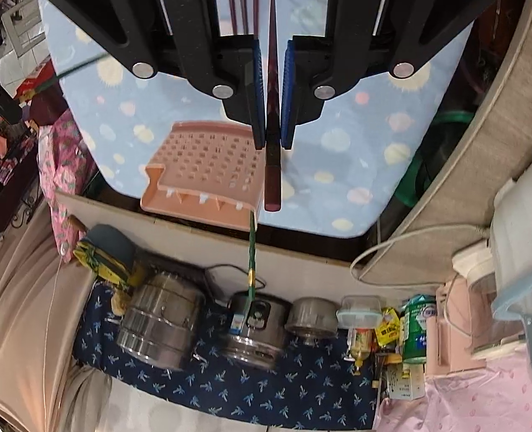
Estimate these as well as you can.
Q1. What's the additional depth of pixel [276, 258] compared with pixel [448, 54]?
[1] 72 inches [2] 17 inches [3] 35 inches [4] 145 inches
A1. [2] 17 inches

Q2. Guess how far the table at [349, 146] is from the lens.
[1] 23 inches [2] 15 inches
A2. [2] 15 inches

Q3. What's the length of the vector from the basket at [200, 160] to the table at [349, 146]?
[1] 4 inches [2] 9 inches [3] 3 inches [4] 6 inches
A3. [2] 9 inches

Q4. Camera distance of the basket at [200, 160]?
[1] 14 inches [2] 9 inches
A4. [1] 14 inches

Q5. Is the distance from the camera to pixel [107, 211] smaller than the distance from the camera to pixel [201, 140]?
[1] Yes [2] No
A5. [2] No

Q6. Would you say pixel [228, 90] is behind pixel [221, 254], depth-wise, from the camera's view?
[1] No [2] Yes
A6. [1] No

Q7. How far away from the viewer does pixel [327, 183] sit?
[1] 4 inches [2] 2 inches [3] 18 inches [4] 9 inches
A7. [3] 18 inches

